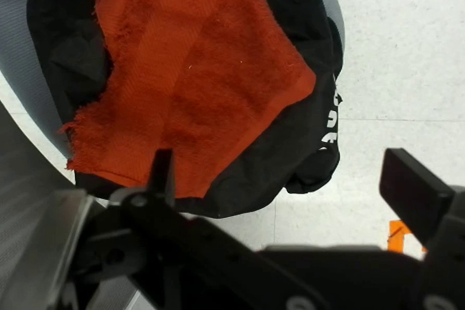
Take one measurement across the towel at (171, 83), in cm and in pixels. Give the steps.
Actual size ≈ 22.6 cm
Endpoints: (95, 4), (239, 154)
Apparent size = √((239 - 95)² + (154 - 4)²) = 208 px
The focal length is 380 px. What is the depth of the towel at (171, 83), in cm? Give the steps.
Distance from the camera = focal length × actual size / apparent size = 380 × 22.6 / 208 = 41.3 cm
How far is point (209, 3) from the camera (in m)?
0.36
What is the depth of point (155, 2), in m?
0.36
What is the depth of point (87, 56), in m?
0.39
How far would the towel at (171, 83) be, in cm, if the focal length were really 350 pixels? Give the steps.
Distance from the camera = focal length × actual size / apparent size = 350 × 22.6 / 208 = 38.0 cm
